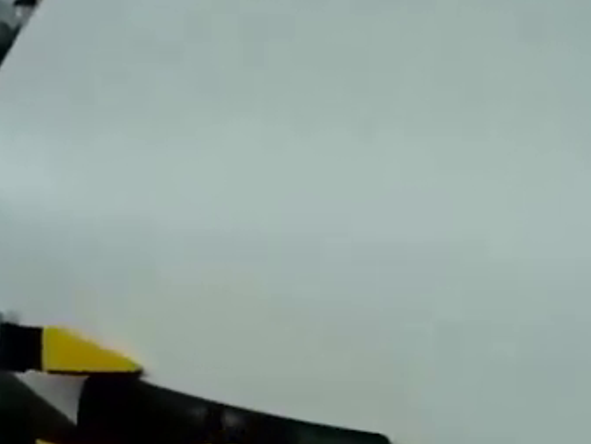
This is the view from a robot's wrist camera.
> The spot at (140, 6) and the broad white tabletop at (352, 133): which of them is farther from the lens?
The spot at (140, 6)
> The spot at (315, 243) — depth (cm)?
~14.7 cm
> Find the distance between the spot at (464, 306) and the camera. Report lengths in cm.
~11.7 cm
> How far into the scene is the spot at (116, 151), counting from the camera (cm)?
~22.9 cm
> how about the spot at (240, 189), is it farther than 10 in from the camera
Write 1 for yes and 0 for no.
0
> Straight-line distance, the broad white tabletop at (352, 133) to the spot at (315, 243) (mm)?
~52 mm
